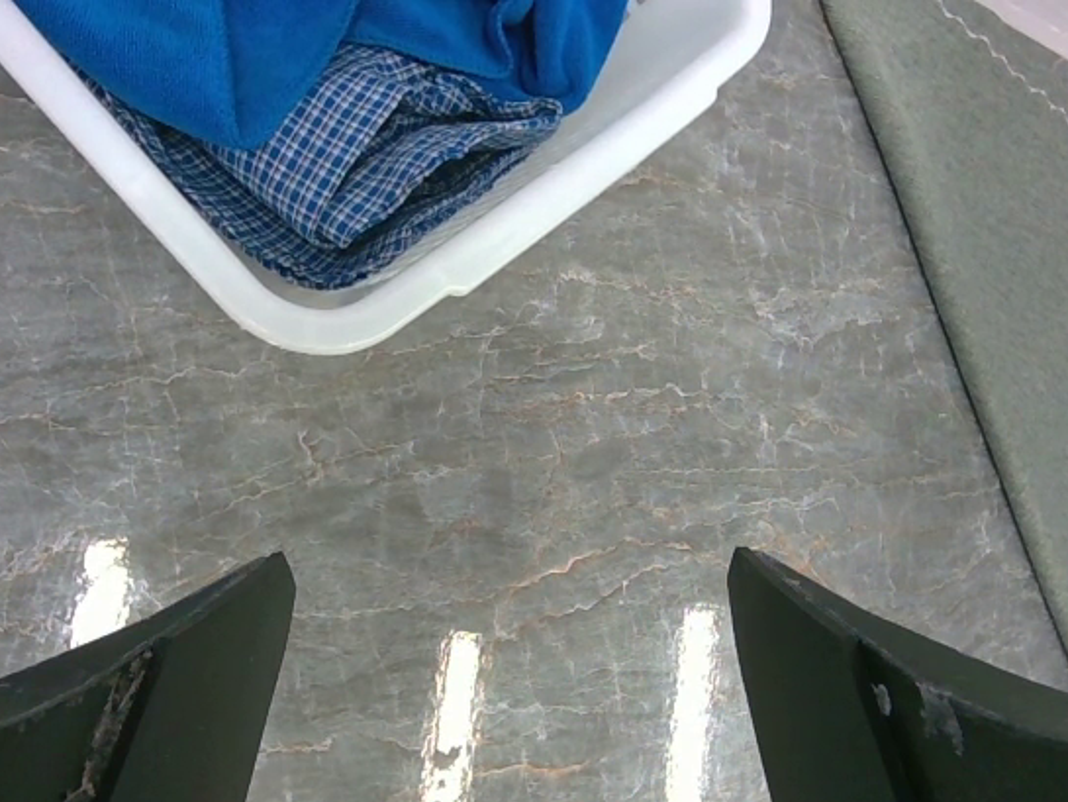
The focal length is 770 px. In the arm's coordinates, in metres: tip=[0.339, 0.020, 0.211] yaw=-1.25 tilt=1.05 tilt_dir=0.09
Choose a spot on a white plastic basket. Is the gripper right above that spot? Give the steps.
White plastic basket: pixel (682, 48)
Going straight down, the gripper lands at: (344, 569)
Error right in the picture ≈ 0.122 m
Error up in the picture ≈ 0.217 m
Picture right, in the arm's axes = (cos(yaw), sin(yaw)) = (cos(-1.25), sin(-1.25)) = (0.315, -0.949)
Picture up, in the arm's axes = (-sin(yaw), cos(yaw)) = (0.949, 0.315)
Move = error right × picture right + error up × picture up = 0.122 × (0.315, -0.949) + 0.217 × (0.949, 0.315) = (0.244, -0.047) m
New position = tip + move = (0.339, 0.020) + (0.244, -0.047) = (0.583, -0.027) m
Distance to move = √(0.244² + (-0.047)²) = 0.248 m
Lined up (within 0.02 m)? 0.248 ≥ 0.02, so no
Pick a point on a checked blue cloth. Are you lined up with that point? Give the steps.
Checked blue cloth: pixel (394, 142)
Going straight down, the gripper lands at: (344, 569)
Error right in the picture ≈ 0.004 m
Error up in the picture ≈ 0.161 m
Picture right, in the arm's axes = (cos(yaw), sin(yaw)) = (cos(-1.25), sin(-1.25)) = (0.315, -0.949)
Picture up, in the arm's axes = (-sin(yaw), cos(yaw)) = (0.949, 0.315)
Move = error right × picture right + error up × picture up = 0.004 × (0.315, -0.949) + 0.161 × (0.949, 0.315) = (0.154, 0.047) m
New position = tip + move = (0.339, 0.020) + (0.154, 0.047) = (0.493, 0.067) m
Distance to move = √(0.154² + 0.047²) = 0.161 m
Lined up (within 0.02 m)? 0.161 ≥ 0.02, so no
